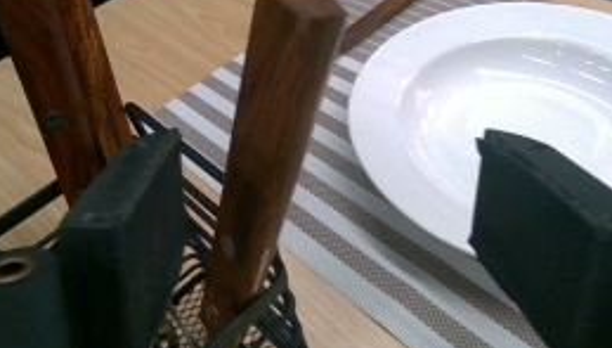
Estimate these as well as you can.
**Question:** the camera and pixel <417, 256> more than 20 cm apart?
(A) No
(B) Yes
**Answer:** (B)

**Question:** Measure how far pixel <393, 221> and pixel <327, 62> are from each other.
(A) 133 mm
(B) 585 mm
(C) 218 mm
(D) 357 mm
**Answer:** (C)

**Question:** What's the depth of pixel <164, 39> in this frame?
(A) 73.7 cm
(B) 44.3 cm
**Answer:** (B)

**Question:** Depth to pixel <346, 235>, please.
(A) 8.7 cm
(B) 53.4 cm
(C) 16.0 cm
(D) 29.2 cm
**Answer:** (D)

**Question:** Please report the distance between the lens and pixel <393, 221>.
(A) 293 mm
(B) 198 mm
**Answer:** (A)

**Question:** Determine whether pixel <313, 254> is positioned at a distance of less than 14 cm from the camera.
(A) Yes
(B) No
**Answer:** (B)

